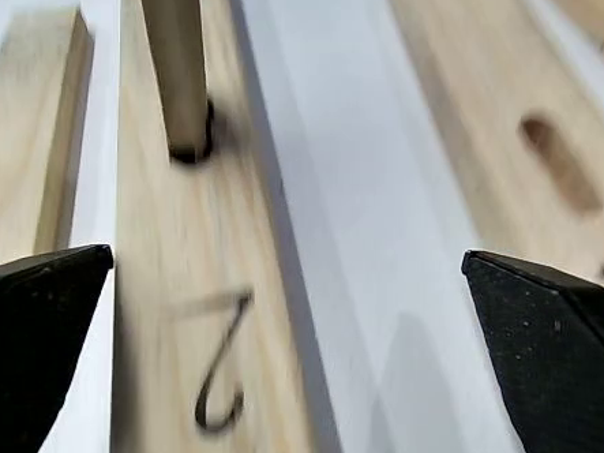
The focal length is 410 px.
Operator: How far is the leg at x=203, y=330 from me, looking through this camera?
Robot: about 91 mm
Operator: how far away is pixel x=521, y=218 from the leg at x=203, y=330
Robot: about 81 mm
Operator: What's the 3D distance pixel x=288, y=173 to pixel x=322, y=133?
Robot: about 21 mm
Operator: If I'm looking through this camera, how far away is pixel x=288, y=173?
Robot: about 131 mm
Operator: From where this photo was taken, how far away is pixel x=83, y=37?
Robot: about 154 mm
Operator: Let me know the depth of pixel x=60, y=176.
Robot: about 123 mm
